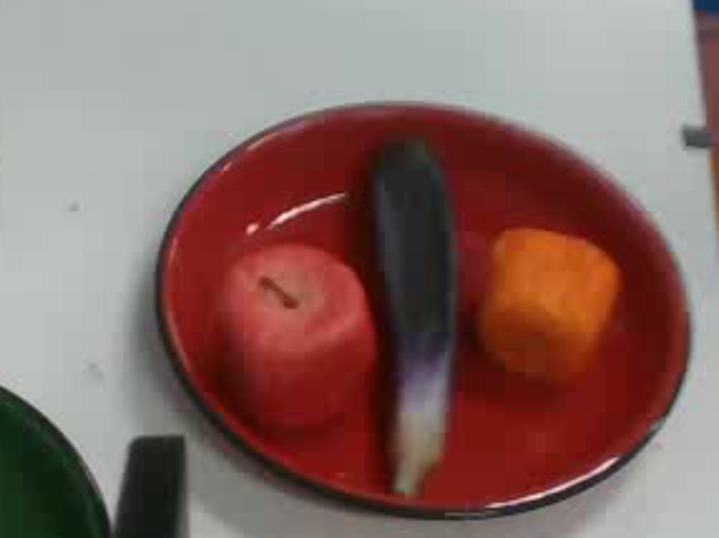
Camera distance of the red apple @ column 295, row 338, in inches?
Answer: Close to 24.9 inches.
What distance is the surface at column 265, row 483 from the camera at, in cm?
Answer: 65.9 centimetres from the camera.
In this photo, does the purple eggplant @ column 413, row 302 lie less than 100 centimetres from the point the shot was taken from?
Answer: yes
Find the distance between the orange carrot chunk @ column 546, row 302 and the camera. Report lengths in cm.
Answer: That's 66.7 centimetres.
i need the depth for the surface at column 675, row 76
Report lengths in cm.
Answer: 85.3 centimetres.
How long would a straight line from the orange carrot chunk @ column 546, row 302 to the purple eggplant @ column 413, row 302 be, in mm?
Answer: approx 62 millimetres
